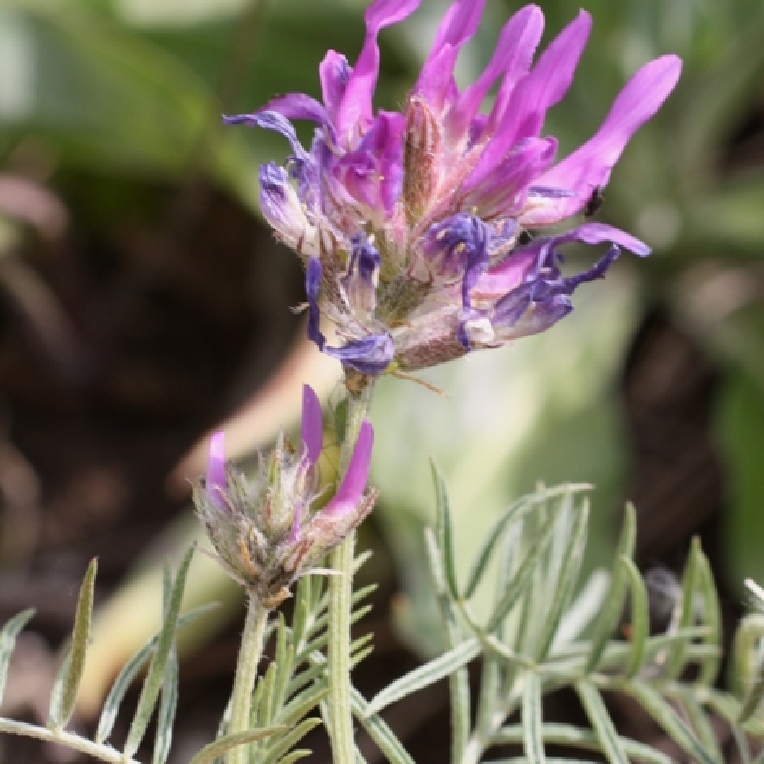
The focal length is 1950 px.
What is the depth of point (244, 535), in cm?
12.2
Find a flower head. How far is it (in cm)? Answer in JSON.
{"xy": [446, 187], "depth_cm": 12.7}
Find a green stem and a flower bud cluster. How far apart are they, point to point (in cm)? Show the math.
Green stem: pixel (342, 694), depth ≈ 12.1 cm
Flower bud cluster: pixel (282, 509), depth ≈ 12.2 cm
Difference across the image ≈ 1.2 cm
Depth difference = 12.2 - 12.1 = 0.1 cm
Straight-line distance = √(difference across the image² + depth difference²) = √(1.2² + 0.1²) = 1.2 cm
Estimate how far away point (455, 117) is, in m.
0.131
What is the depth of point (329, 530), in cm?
12.2
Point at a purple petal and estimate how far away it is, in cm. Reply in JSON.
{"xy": [369, 51], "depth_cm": 12.6}
